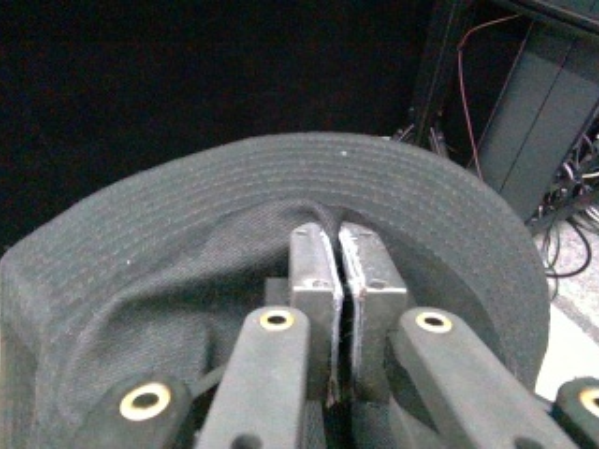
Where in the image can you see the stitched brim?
[380,173]

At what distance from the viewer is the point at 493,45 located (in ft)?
3.875

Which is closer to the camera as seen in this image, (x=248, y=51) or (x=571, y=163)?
(x=248, y=51)

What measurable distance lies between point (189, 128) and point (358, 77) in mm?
548

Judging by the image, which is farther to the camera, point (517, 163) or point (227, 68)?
point (517, 163)

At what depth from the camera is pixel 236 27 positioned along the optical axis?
1.013m

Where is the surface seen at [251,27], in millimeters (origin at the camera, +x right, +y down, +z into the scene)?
(-122, -504, 1031)

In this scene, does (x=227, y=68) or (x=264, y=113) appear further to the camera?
(x=264, y=113)

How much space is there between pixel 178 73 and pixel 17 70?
1.137 feet

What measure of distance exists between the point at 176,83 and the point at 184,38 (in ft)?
0.368

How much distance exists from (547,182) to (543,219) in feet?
0.756

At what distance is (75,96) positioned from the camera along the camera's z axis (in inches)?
36.76

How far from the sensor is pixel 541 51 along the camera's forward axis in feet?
3.587

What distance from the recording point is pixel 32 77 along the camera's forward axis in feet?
2.836

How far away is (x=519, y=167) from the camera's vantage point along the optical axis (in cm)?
127.8

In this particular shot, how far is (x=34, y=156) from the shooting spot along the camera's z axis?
0.968 m

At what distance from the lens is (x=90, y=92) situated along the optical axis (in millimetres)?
944

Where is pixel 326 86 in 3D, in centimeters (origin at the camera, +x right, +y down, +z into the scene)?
(8.3, -42.4, 125.4)
